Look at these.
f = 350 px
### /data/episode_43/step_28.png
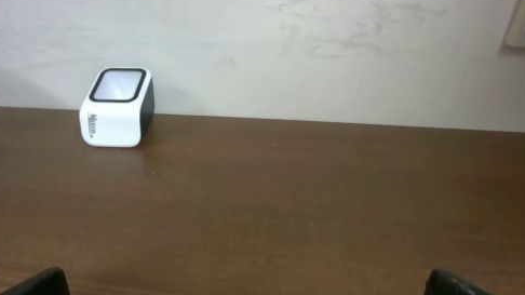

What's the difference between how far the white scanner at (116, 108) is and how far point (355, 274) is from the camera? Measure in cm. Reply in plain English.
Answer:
The white scanner at (116, 108) sits 17 cm further back.
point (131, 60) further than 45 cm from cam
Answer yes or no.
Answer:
yes
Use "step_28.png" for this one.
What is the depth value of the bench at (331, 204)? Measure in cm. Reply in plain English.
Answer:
I'd estimate 42 cm.
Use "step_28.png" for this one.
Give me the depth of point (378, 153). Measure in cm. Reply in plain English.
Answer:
Roughly 54 cm from the viewpoint.
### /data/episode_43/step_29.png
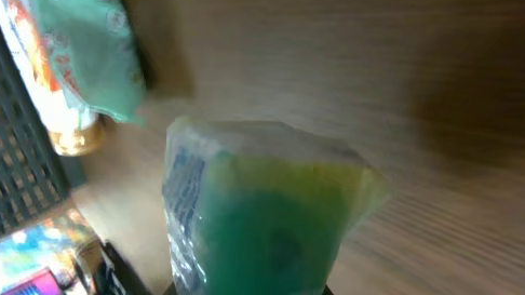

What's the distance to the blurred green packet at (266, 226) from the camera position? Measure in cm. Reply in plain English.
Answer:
I'd say 7 cm.
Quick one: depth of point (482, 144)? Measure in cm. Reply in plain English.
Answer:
Roughly 9 cm.
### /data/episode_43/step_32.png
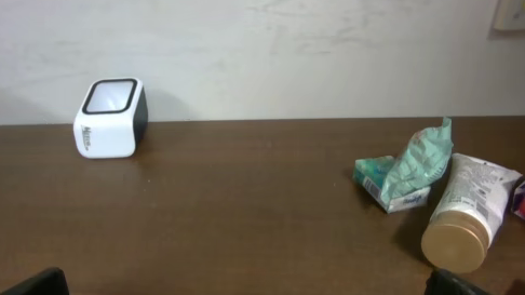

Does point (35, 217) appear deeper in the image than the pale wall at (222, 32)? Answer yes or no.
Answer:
no
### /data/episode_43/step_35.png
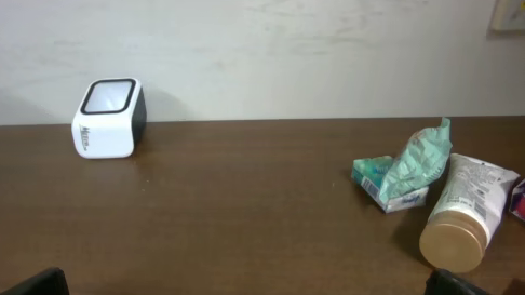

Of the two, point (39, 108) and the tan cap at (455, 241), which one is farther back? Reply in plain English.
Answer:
That's point (39, 108).
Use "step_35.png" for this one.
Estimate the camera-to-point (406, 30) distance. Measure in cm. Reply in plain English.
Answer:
Roughly 57 cm from the viewpoint.
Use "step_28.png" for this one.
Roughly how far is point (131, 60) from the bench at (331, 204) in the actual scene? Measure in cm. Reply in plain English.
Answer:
Estimated: 42 cm.
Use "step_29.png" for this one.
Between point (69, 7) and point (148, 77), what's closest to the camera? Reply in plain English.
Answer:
Pretty sure it's point (69, 7).
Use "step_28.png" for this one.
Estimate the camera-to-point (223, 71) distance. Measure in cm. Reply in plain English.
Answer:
It's about 60 cm away.
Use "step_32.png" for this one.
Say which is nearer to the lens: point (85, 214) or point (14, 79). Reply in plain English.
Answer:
Point (85, 214) is in front.
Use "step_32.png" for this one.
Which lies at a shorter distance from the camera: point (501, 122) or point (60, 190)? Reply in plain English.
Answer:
Point (60, 190), it seems.
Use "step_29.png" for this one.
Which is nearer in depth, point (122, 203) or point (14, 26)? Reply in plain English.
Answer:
Looks like point (14, 26).
